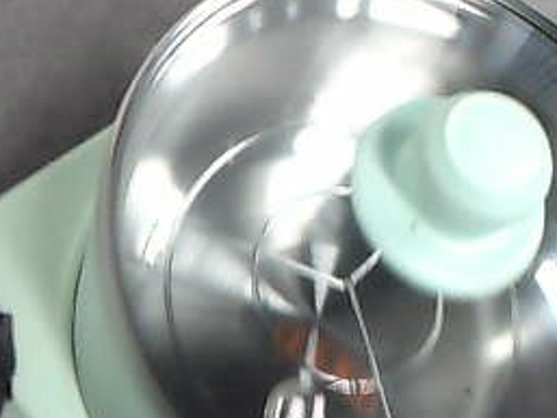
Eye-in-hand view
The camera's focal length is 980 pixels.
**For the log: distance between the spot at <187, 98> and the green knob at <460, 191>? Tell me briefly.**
3.2 inches or so.

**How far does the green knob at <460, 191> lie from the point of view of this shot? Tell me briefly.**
Looks like 8.3 inches.

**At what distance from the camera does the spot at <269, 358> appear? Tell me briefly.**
Around 9.3 inches.

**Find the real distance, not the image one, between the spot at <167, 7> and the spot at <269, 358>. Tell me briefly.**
approx 8.8 inches

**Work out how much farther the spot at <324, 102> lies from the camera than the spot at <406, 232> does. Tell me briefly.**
Approximately 2.0 inches.

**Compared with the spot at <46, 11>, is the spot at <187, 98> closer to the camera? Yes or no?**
yes

